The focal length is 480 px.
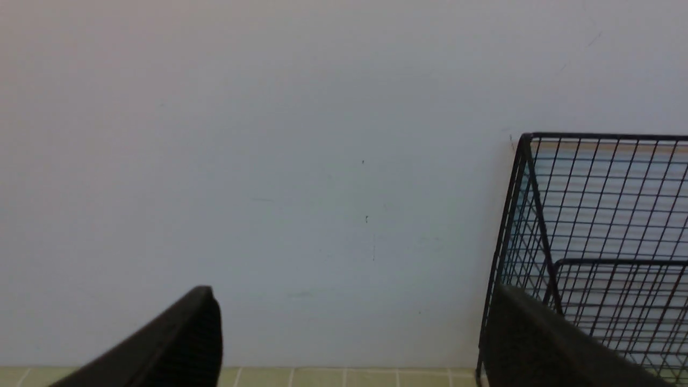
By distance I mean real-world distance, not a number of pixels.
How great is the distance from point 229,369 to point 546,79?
1.184ft

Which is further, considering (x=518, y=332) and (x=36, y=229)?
(x=36, y=229)

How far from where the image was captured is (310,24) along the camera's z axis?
0.990 feet

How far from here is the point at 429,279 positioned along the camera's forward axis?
1.325 ft

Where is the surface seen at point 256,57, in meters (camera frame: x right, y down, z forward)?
(-0.058, -0.091, 0.311)

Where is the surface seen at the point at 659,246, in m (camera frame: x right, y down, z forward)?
(0.251, 0.038, 0.391)

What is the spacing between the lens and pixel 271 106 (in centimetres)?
32.8

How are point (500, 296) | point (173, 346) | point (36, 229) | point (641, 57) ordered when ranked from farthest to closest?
point (36, 229) → point (641, 57) → point (500, 296) → point (173, 346)

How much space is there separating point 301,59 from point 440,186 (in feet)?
0.446

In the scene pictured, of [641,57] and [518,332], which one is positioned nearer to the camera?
[518,332]

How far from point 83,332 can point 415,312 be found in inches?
11.57

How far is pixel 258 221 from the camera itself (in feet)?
1.225

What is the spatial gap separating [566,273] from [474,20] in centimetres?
22.3

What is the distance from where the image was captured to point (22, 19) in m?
0.297

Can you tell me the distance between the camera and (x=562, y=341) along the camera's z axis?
88 mm

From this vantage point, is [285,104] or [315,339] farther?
[315,339]

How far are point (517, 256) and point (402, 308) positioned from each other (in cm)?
10.8

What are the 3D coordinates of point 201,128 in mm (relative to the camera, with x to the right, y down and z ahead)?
(-100, -49, 334)

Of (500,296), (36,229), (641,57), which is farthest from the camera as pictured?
(36,229)

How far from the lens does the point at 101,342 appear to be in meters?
0.439

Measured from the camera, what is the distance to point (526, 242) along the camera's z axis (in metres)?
0.365

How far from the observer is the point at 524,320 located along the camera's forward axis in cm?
9.8

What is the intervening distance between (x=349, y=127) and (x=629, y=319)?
31.3 centimetres
